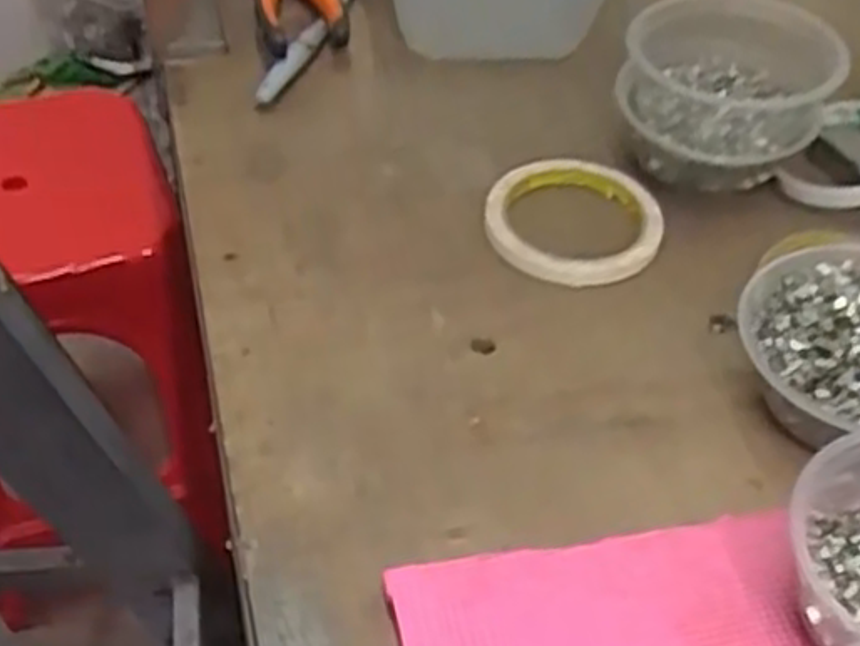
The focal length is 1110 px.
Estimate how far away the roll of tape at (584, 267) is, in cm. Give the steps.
Edge pixels: (483, 223), (664, 223)
Actual size ~ 10.3 cm
Apparent size = 664 - 483 = 181 px
Depth = focal length * actual size / apparent size = 1110 * 10.3 / 181 = 63.2 cm
